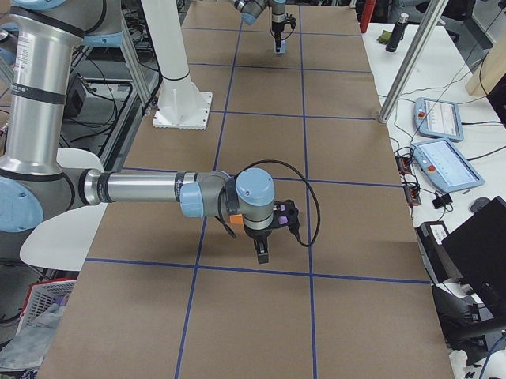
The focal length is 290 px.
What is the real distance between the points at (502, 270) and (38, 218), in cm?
115.6
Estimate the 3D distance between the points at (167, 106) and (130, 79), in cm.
20.1
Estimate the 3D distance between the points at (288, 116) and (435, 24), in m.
0.67
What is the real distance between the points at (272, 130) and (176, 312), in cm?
88.4
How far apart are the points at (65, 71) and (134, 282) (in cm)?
69.2
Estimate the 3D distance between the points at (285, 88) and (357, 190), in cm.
71.1
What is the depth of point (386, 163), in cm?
128.0
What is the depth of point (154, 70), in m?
1.30
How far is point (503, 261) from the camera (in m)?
0.79
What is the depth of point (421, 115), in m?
1.56
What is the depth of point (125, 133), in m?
2.53
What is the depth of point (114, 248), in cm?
105.6
